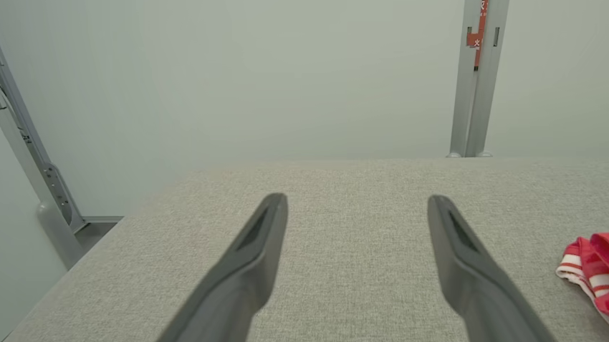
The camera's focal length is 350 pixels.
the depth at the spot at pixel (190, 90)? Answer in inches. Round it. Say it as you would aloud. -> thirty-one inches
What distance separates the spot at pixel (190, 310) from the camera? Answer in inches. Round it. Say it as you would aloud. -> three inches
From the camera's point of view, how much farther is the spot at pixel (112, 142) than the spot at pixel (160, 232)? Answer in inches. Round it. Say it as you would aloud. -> twenty inches
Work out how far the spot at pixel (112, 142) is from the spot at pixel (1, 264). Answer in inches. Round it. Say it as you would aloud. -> thirteen inches
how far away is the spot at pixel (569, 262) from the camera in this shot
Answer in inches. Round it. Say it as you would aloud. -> nine inches
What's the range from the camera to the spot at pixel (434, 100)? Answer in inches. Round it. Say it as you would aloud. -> twenty-eight inches
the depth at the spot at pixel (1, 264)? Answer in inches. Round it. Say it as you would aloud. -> twenty-six inches
